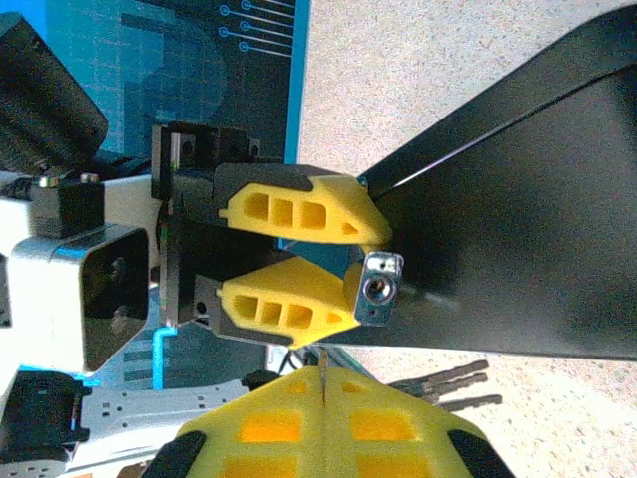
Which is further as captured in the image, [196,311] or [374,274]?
[196,311]

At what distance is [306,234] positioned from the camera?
15.5 cm

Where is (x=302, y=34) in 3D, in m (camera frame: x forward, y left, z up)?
(0.752, 0.035, 0.405)

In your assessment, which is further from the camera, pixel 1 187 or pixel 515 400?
pixel 515 400

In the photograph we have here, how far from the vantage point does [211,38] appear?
0.71m

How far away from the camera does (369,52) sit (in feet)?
1.68

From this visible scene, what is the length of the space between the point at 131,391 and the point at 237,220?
0.39 m

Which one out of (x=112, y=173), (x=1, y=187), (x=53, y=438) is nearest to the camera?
(x=1, y=187)

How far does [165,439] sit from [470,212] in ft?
1.50

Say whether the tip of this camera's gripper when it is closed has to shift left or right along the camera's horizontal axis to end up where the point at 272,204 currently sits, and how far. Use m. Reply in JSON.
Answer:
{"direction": "left", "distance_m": 0.020}

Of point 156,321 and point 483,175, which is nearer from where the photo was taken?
point 483,175

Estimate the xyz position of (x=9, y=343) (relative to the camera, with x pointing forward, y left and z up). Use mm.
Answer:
(117, 95, -30)

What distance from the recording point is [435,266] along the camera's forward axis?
160mm

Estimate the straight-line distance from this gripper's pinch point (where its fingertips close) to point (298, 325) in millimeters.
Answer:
73

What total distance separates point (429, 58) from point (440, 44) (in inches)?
0.71

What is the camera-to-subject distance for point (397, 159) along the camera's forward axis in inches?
6.31

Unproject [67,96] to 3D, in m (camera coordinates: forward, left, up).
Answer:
(0.181, 0.118, 0.069)

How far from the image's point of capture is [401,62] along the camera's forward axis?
451 mm

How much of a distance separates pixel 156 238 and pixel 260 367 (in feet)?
2.56

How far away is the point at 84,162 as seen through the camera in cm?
19.3

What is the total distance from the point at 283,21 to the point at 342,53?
0.26 m

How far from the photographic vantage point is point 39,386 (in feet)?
1.27

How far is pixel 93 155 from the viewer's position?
19.7cm

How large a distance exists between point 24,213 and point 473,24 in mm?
385

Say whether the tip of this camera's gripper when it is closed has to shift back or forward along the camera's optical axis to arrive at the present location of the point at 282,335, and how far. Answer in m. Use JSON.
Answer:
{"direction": "forward", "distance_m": 0.073}

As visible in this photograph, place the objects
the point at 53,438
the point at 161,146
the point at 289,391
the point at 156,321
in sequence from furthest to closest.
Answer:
the point at 156,321 > the point at 53,438 > the point at 161,146 > the point at 289,391

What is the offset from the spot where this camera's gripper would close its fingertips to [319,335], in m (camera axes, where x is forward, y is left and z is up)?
(0.071, 0.001, -0.004)
